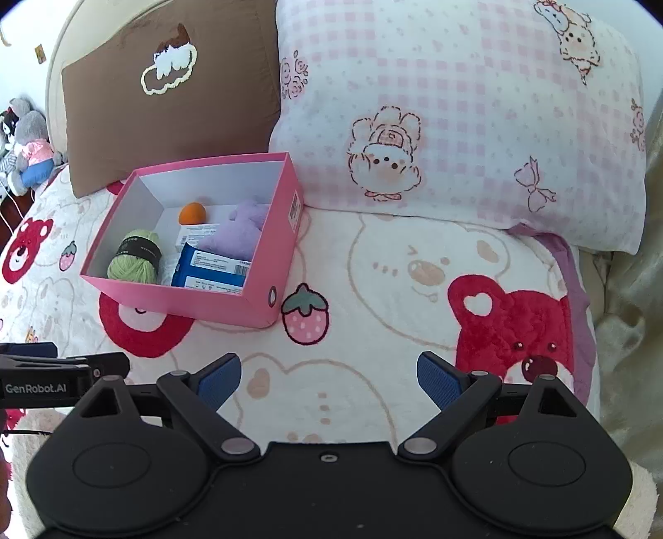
Question: Need depth of the spot at 591,339 from the camera. Tell me briefly.
Answer: 0.290 m from the camera.

Question: Need depth of the spot at 533,404 from the camera. Tell me briefly.
Answer: 0.067 m from the camera.

Question: Need depth of the spot at 281,328 from the camera. Tell me briefly.
Answer: 0.364 m from the camera.

Question: Need depth of the spot at 564,376 from the camera. Tell me briefly.
Answer: 0.273 m from the camera.

Question: Need depth of the spot at 413,88 from the camera. Tell me briefly.
Answer: 0.322 m from the camera.

Question: Need depth of the spot at 511,264 from the camera. Tell me briefly.
Answer: 0.354 m from the camera.

